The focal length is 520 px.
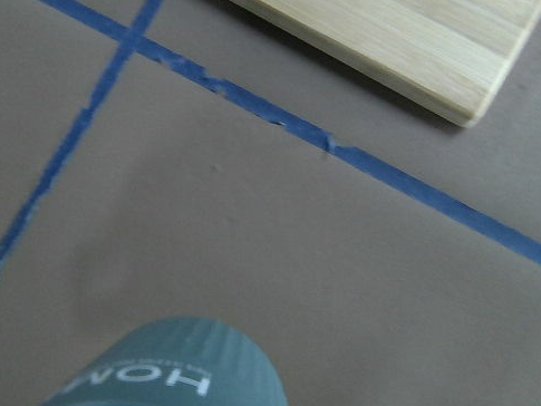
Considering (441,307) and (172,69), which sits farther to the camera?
(172,69)

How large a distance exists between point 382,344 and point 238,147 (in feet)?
0.416

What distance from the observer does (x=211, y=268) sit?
274 mm

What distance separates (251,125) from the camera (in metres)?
0.283

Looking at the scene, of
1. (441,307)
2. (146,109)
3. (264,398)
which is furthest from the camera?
(146,109)

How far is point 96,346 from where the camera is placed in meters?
0.271

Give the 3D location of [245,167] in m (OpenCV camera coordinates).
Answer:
(-0.013, -0.019, 0.280)

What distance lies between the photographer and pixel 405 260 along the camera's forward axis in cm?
27.0

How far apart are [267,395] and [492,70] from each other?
0.201m

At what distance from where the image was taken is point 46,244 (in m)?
0.280

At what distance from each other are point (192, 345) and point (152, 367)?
33 mm

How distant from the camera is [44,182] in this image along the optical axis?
284 millimetres

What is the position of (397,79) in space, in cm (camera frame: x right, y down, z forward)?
(6.5, -6.3, 26.8)

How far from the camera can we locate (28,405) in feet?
0.882

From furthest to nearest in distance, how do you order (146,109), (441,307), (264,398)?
(146,109) > (441,307) > (264,398)

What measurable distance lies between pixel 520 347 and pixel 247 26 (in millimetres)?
221

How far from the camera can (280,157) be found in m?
0.280

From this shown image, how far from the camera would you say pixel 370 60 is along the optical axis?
0.880 ft

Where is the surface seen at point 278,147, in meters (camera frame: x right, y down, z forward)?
(0.004, -0.030, 0.280)

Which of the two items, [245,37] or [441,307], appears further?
[245,37]

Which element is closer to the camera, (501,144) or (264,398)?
(264,398)

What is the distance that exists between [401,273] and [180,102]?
5.94 inches

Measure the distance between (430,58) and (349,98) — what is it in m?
0.045
